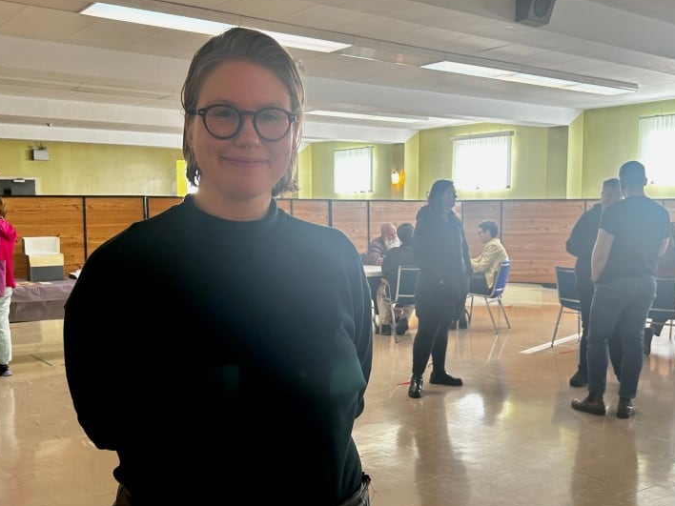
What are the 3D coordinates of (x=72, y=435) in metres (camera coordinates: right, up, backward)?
(-1.58, -1.08, -4.03)

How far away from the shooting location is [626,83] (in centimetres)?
890

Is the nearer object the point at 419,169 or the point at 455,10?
the point at 455,10

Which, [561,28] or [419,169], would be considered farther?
[419,169]

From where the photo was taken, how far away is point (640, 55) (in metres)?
6.96

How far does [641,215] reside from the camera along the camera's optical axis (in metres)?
3.94

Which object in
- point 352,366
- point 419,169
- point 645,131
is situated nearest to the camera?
point 352,366

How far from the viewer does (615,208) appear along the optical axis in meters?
3.98

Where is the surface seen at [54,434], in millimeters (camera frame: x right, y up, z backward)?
(-1690, -1083, -4043)

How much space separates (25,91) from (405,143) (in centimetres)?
822

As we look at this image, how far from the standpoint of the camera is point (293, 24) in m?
5.91

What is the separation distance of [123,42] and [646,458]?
19.5 feet

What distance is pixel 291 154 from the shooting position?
1.03m

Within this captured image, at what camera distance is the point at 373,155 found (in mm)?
15961

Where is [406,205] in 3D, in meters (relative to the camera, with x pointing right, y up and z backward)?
(1.07, 0.74, -10.40)

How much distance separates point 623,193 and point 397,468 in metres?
2.16

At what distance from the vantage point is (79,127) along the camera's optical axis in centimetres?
1314

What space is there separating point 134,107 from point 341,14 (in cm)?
655

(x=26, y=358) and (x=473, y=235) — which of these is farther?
(x=473, y=235)

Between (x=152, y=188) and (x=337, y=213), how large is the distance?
770 cm

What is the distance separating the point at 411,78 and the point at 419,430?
5907mm

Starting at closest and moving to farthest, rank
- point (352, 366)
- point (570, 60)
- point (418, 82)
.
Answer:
point (352, 366) → point (570, 60) → point (418, 82)

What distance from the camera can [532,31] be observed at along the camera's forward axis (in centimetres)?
592
